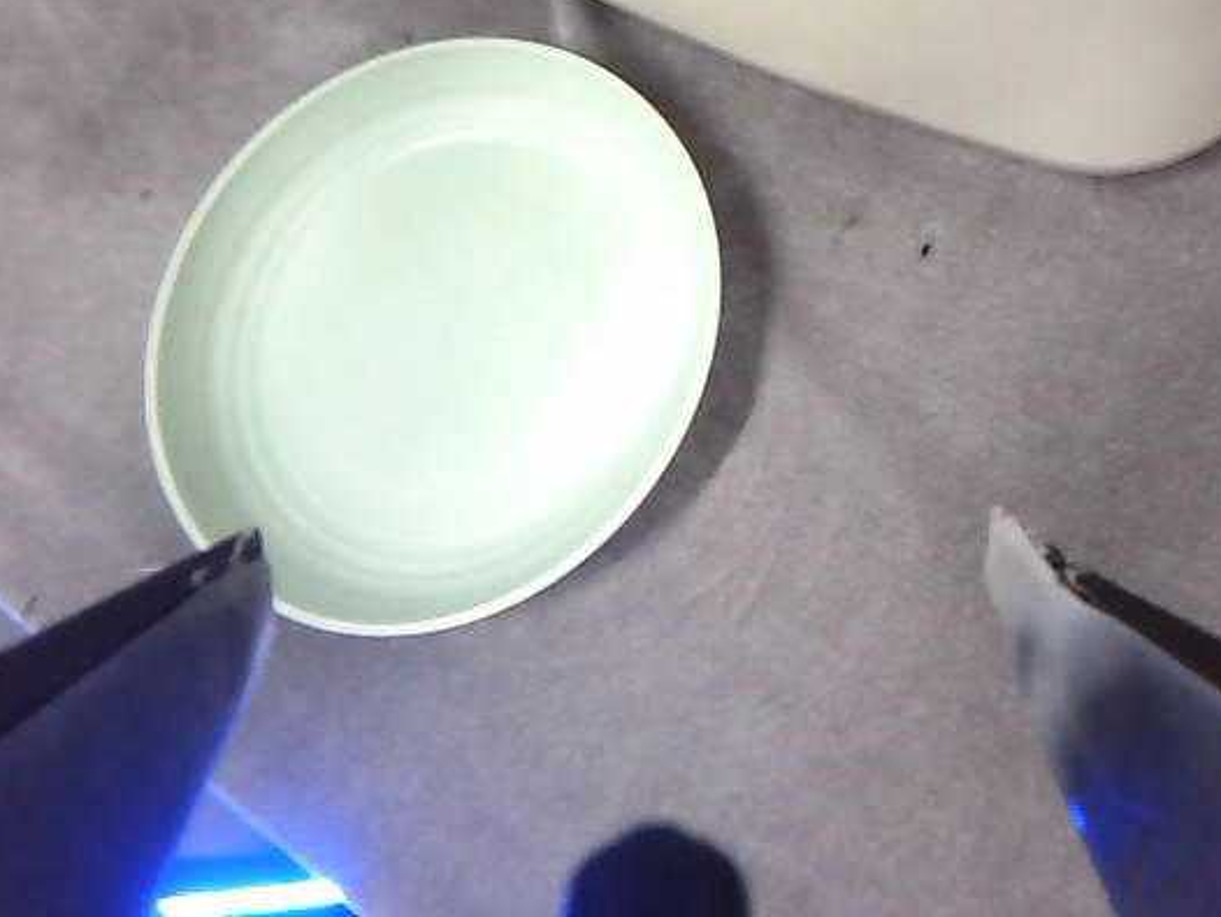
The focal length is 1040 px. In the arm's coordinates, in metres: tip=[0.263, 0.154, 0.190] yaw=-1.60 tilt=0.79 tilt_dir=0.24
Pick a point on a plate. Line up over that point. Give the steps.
Plate: at (439, 333)
Where the gripper would land: (791, 679)
Gap right in the image ≈ -0.111 m
Gap up in the image ≈ 0.111 m
Image right, in the arm's axes = (cos(yaw), sin(yaw)) = (cos(-1.60), sin(-1.60)) = (-0.029, -1.000)
Image up, in the arm's axes = (-sin(yaw), cos(yaw)) = (1.000, -0.029)
Move = gap right × image right + gap up × image up = -0.111 × (-0.029, -1.000) + 0.111 × (1.000, -0.029) = (0.114, 0.108) m
Goal = tip + move = (0.263, 0.154) + (0.114, 0.108) = (0.377, 0.262) m
Distance to move = √(0.114² + 0.108²) = 0.157 m
Already lined up (within 0.02 m)? 0.157 ≥ 0.02, so no
